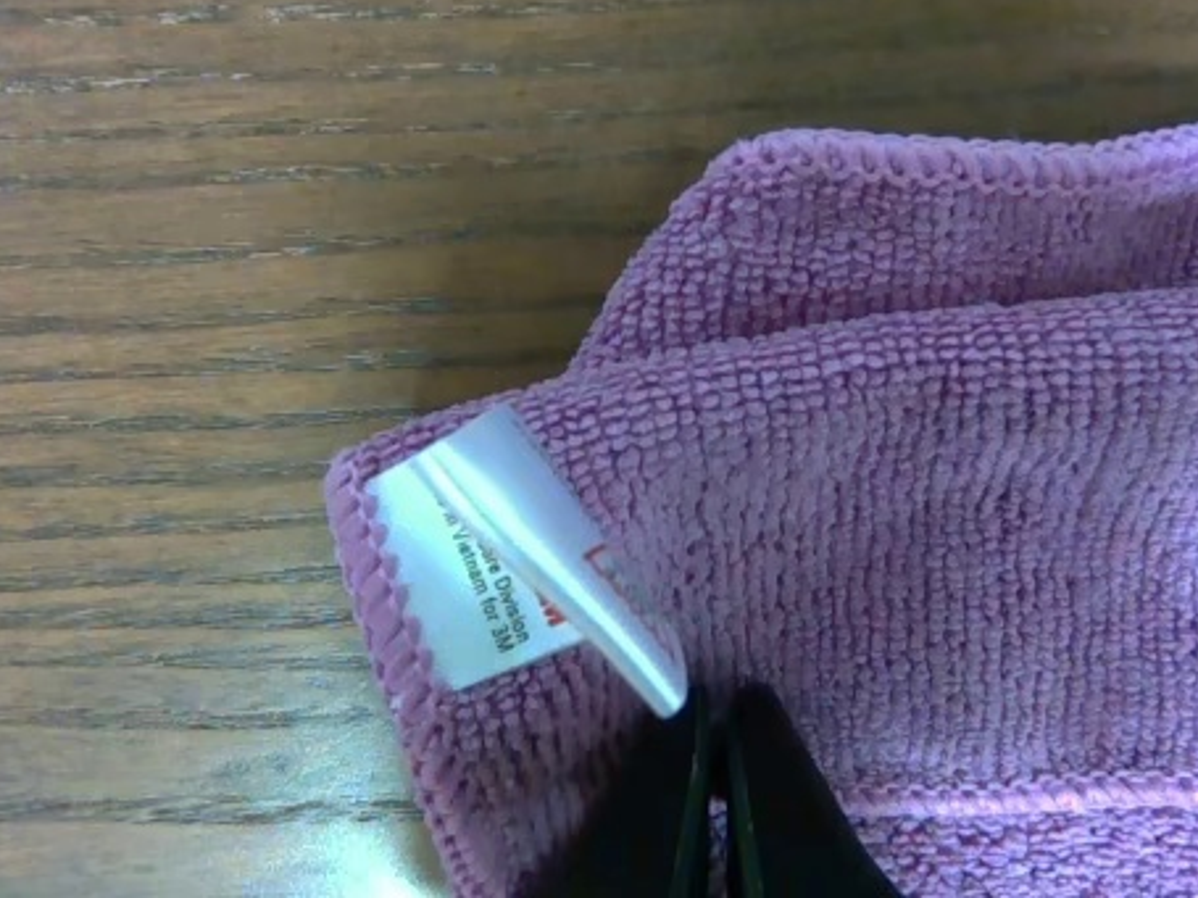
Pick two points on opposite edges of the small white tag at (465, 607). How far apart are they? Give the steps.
True size ≈ 1.9 cm
Edges: (377, 515), (521, 665)
Apparent size = √((521 − 377)² + (665 − 515)²) = 208 px
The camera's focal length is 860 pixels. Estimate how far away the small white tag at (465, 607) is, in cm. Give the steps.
Distance from the camera = focal length × true size ÷ apparent size = 860 × 1.9 ÷ 208 = 7.9 cm
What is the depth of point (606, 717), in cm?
8.2
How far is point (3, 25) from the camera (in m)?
0.089
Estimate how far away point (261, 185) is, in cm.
9.2
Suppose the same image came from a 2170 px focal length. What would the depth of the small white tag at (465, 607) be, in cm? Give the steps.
Distance from the camera = focal length × true size ÷ apparent size = 2170 × 1.9 ÷ 208 = 19.8 cm
